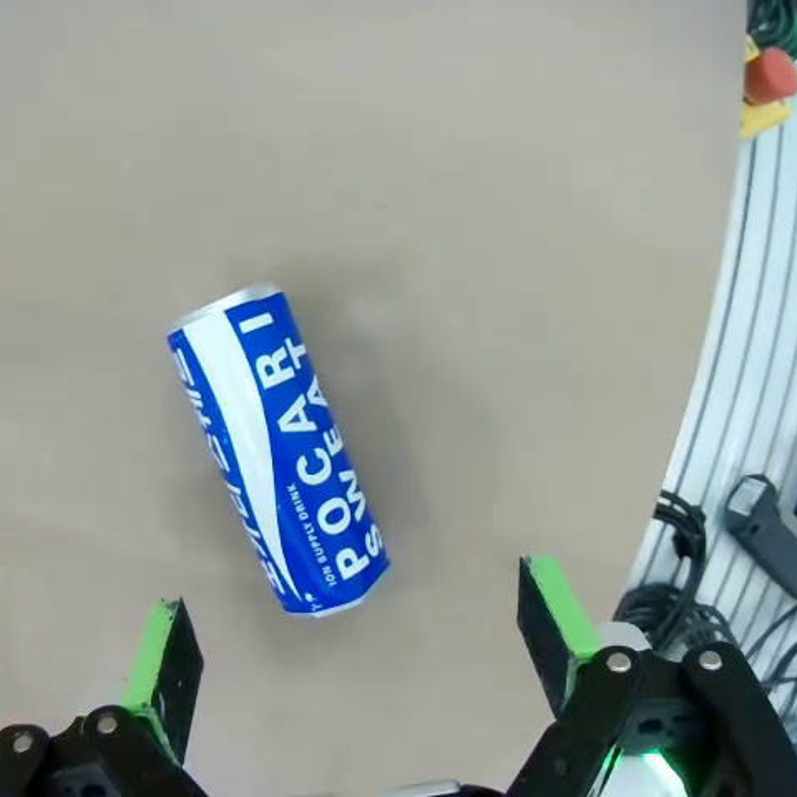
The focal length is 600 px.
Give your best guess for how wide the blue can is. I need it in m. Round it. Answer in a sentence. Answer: Measured across, the blue can comes to 0.05 metres.
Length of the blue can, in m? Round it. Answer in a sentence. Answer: Taking its longest dimension, the blue can measures about 0.13 metres.
